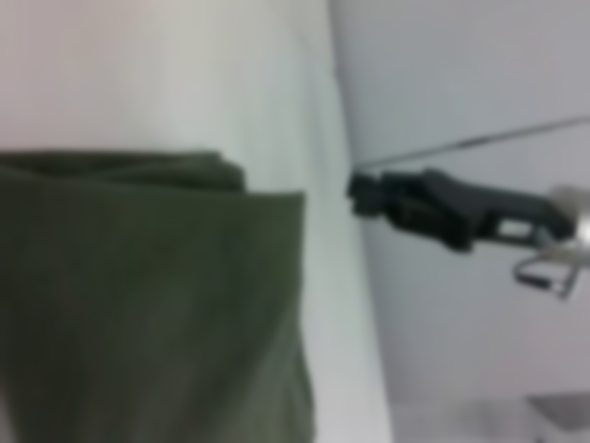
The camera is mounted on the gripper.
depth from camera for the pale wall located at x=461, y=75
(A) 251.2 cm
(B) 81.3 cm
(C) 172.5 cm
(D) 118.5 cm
(B)
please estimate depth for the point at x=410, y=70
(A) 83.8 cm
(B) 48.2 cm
(A)
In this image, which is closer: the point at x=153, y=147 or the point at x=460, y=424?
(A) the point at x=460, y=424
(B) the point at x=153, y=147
(B)
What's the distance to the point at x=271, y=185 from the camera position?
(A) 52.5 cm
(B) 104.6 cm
(A)
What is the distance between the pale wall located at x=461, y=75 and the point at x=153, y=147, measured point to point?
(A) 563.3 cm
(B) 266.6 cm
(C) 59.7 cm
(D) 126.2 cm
(C)
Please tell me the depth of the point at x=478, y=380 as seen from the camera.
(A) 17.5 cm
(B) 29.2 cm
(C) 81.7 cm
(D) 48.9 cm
(C)
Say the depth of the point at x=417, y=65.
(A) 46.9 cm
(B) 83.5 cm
(B)
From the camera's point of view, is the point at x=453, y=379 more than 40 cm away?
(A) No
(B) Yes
(B)
